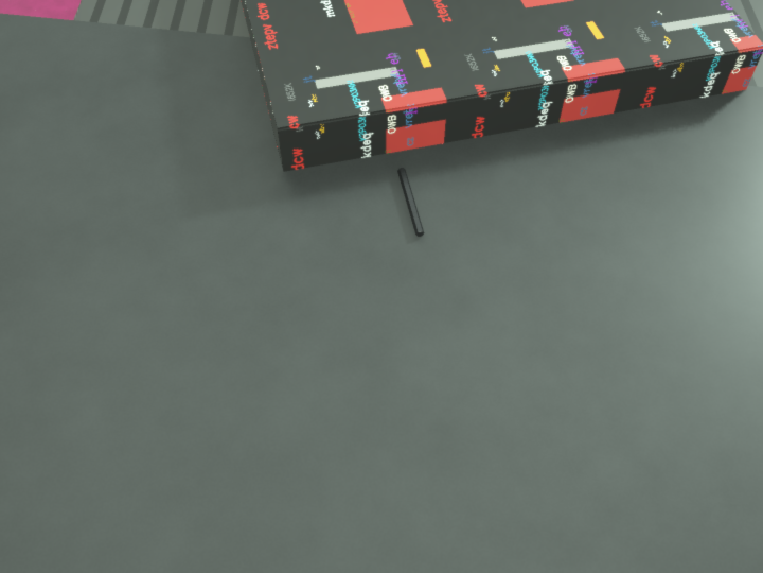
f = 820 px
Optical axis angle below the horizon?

approx. 53°

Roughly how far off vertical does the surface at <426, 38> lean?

approx. 90°

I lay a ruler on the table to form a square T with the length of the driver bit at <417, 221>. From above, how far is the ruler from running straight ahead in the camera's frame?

approx. 79°

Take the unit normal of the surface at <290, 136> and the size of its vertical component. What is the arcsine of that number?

approx. 0°

